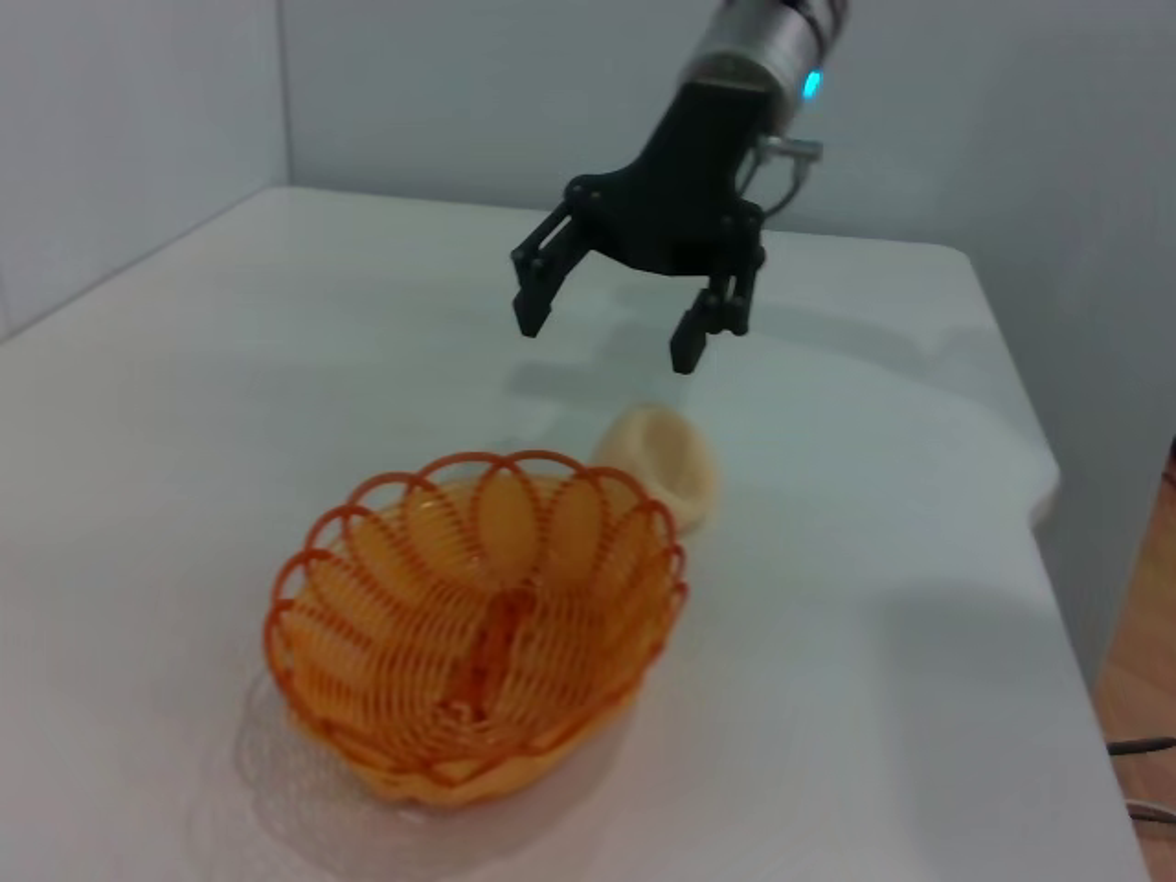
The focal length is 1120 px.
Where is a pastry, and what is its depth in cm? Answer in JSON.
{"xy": [664, 467], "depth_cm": 50.1}
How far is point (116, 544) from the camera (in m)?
0.473
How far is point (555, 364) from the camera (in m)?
0.669
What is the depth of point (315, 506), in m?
0.510
